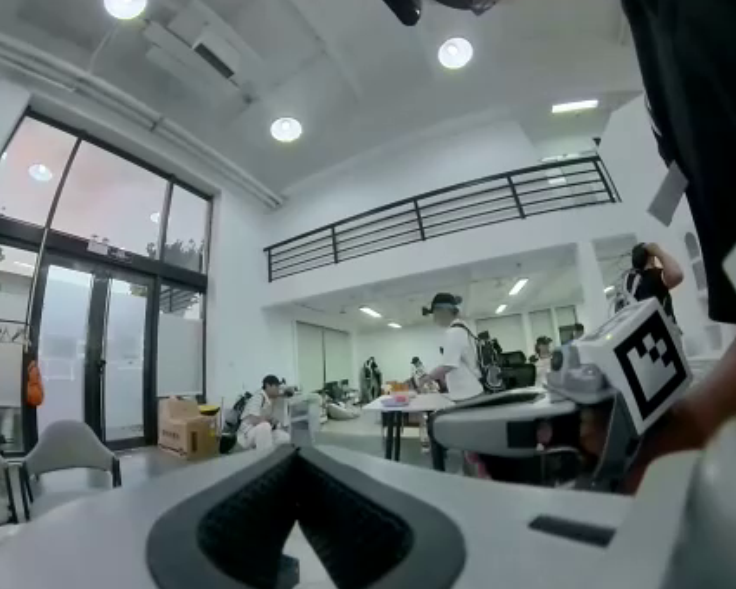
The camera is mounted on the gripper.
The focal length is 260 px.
> I'm wondering how far the spot at (215, 243) is from the spot at (125, 262). (Unit: meters)
About 1.69 m, straight-line.
> I'm wondering how far the spot at (210, 427) is from the spot at (238, 423). (Unit: meters)
About 0.52 m, straight-line.
> I'm wondering how far the spot at (220, 243) is from the spot at (496, 233). (Unit: meters)
About 4.48 m, straight-line.
> Is it the case that the spot at (210, 427) is closer to the camera than the spot at (215, 243)?
yep
> From where this photo was taken, how far away is the spot at (238, 423)? (Unit: meters)
I'd say 2.61 m.
